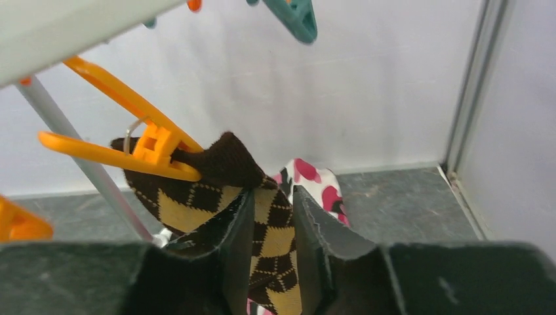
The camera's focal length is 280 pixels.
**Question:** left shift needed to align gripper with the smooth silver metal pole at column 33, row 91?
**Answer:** Yes.

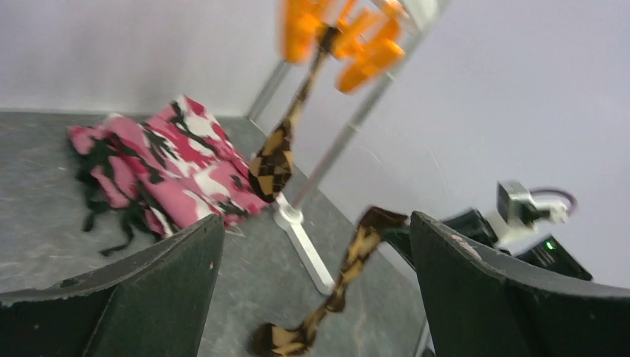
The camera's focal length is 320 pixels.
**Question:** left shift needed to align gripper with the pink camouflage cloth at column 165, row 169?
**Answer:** Yes.

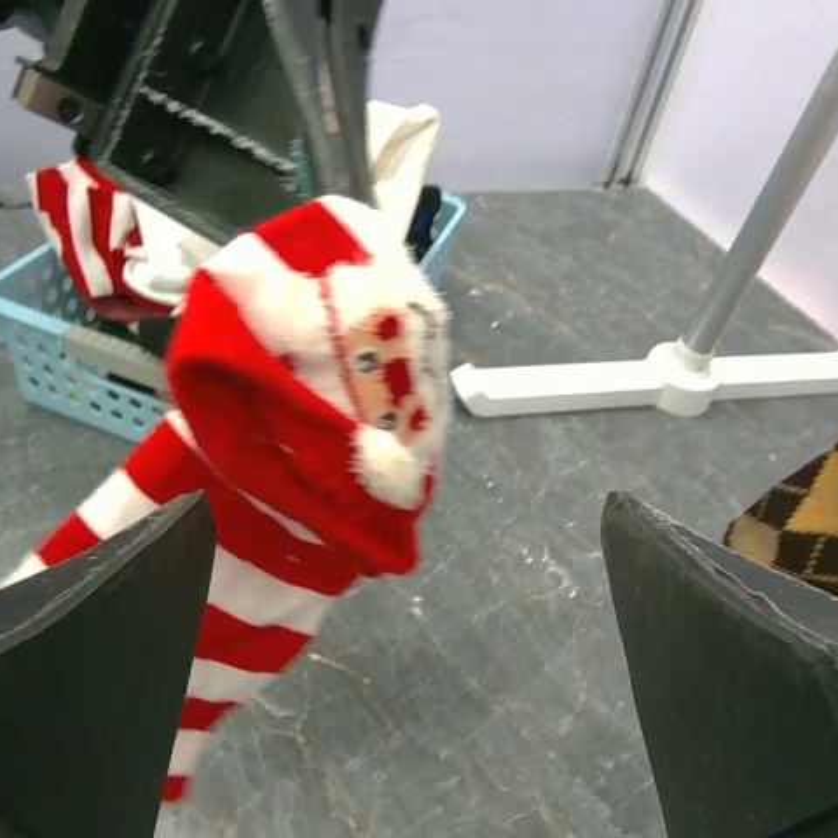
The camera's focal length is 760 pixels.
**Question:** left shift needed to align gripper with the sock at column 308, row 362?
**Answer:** Yes.

